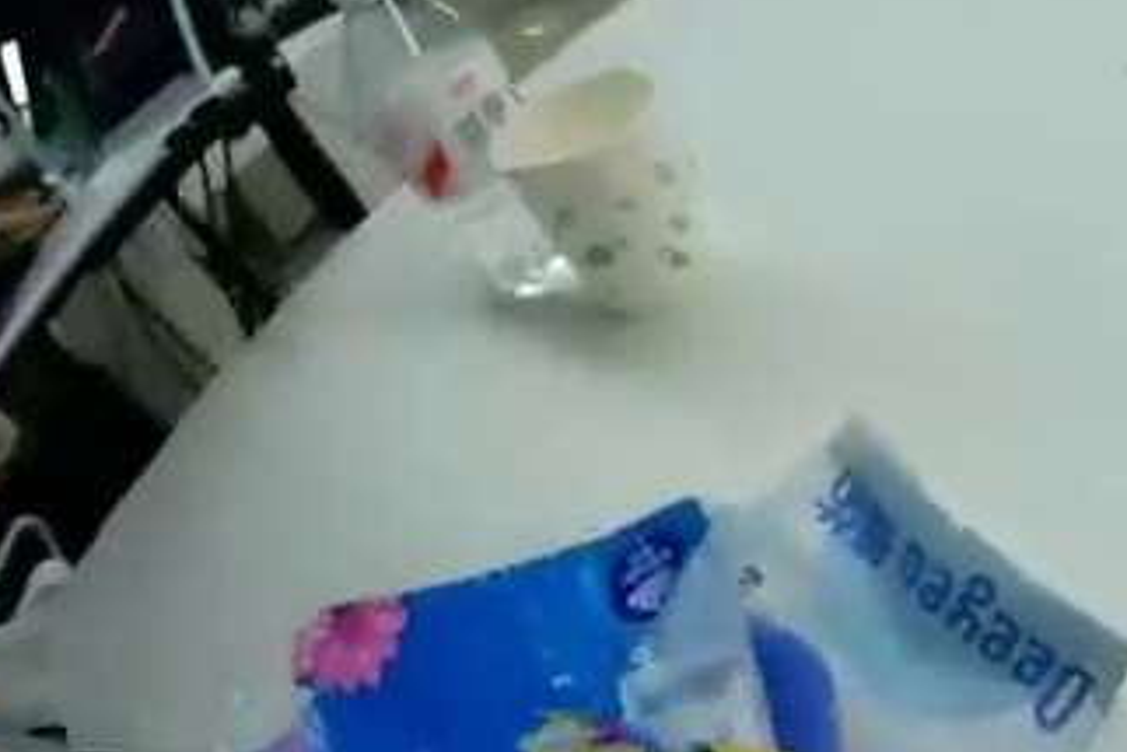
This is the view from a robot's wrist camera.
the white paper cup distance to camera: 231 millimeters.
the bottle distance to camera: 257 millimeters.
true width of the white paper cup: 57 millimeters.
